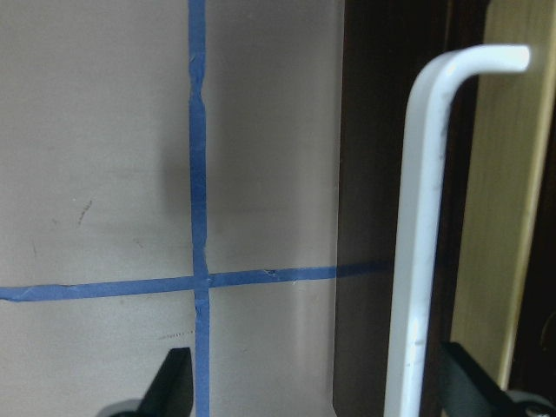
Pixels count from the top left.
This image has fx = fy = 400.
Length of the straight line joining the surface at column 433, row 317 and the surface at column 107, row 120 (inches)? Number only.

8.3

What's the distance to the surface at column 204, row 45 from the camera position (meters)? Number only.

0.246

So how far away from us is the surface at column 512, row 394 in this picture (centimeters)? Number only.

13.0

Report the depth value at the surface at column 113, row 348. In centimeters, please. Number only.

28.0

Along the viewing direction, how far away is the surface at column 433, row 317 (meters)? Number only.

0.162

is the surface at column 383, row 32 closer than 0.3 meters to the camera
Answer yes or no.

yes

